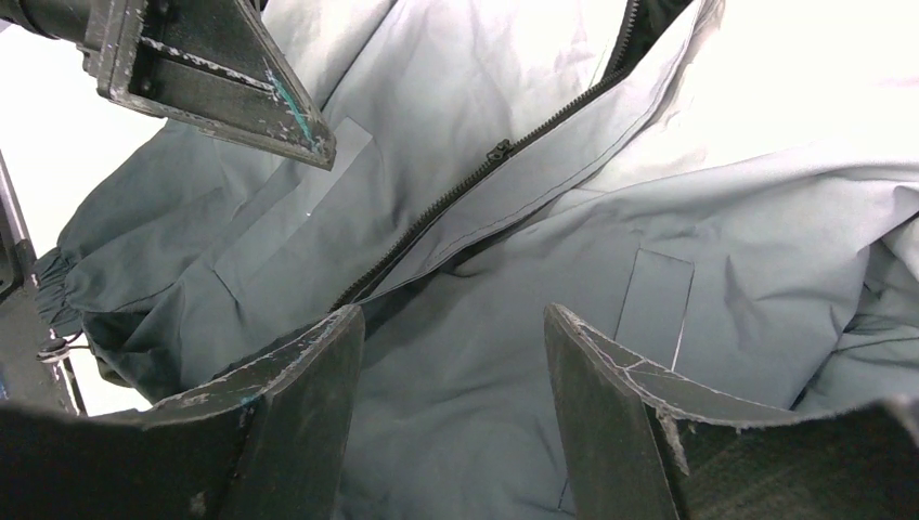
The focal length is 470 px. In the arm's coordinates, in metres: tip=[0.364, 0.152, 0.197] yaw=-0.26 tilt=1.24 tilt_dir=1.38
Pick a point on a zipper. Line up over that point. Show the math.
Zipper: pixel (508, 148)
Going straight down, the gripper lands at: (501, 364)
Offset right in the picture ≈ 0.010 m
Offset up in the picture ≈ 0.145 m
Picture right, in the arm's axes = (cos(yaw), sin(yaw)) = (cos(-0.26), sin(-0.26)) = (0.966, -0.257)
Picture up, in the arm's axes = (-sin(yaw), cos(yaw)) = (0.257, 0.966)
Move = offset right · picture right + offset up · picture up = 0.010 · (0.966, -0.257) + 0.145 · (0.257, 0.966) = (0.047, 0.137) m
Goal = tip + move = (0.364, 0.152) + (0.047, 0.137) = (0.411, 0.289) m
Distance to move = √(0.047² + 0.137²) = 0.145 m
Lined up before the move (within 0.02 m)? 0.145 ≥ 0.02, so no
